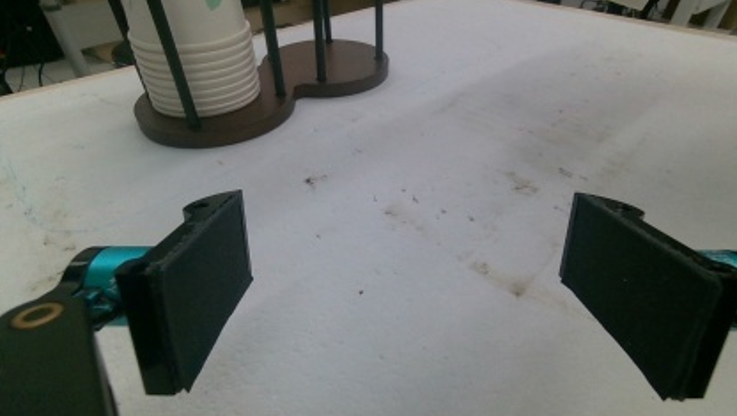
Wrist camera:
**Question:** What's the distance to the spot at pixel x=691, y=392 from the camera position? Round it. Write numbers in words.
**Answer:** six centimetres

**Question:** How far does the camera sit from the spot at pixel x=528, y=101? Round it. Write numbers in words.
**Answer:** twenty-nine centimetres

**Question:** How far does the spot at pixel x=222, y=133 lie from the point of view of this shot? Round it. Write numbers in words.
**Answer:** twenty-three centimetres

